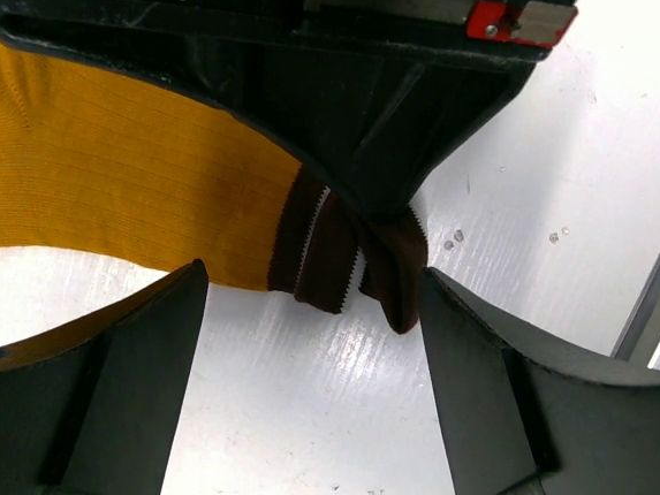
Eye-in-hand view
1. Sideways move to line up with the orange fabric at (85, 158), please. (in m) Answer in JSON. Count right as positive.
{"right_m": -0.080}
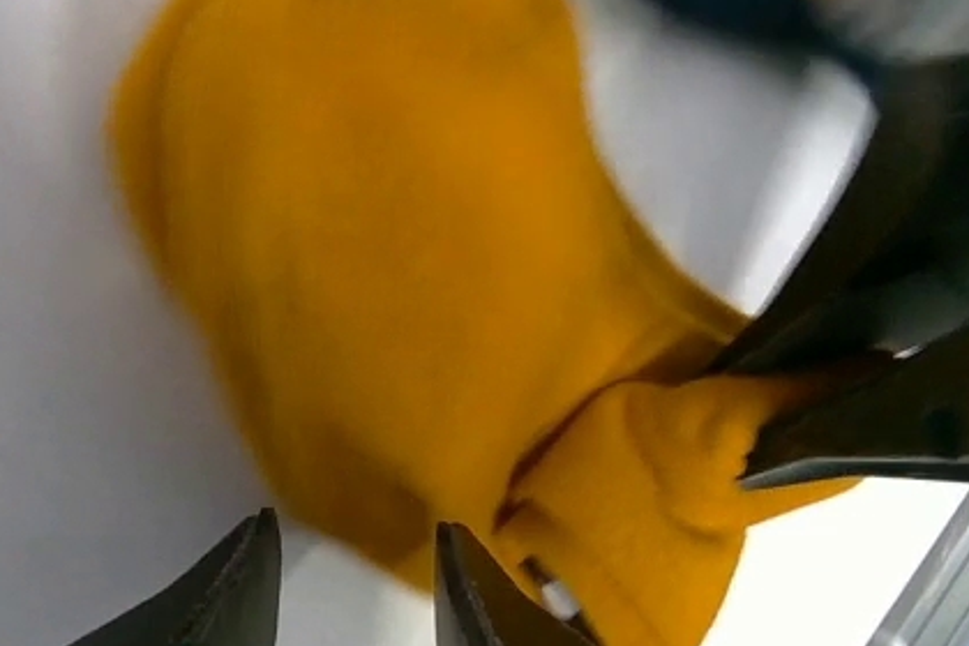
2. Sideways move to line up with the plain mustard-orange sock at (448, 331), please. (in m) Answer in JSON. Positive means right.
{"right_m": 0.015}
